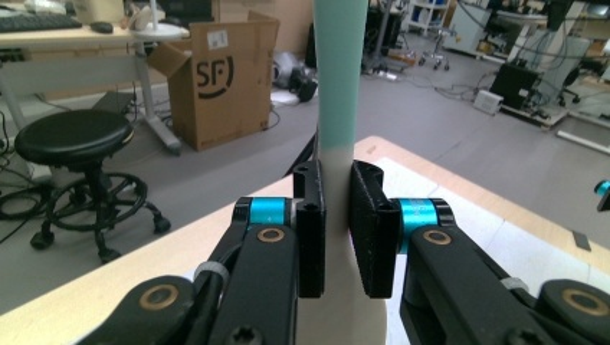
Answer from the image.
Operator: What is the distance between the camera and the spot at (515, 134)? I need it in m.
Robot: 2.66 m
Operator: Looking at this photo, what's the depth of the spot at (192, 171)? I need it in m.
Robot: 1.66 m
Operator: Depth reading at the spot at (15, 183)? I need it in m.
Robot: 1.36 m
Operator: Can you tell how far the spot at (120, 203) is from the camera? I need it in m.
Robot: 1.21 m
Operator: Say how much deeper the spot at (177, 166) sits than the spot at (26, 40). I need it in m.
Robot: 0.62 m
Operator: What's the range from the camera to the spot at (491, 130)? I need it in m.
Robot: 2.68 m
